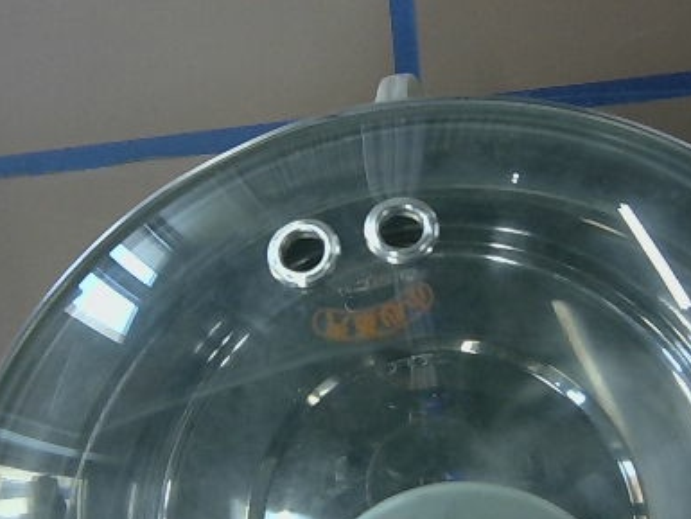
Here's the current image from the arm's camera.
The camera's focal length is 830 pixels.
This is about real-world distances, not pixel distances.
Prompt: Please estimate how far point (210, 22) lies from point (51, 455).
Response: 0.205 m

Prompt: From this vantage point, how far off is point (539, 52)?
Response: 0.332 m

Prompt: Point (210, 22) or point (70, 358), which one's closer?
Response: point (70, 358)

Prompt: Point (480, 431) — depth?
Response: 0.222 m

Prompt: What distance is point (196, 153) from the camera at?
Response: 0.339 m

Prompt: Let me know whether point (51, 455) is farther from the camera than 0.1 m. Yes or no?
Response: yes

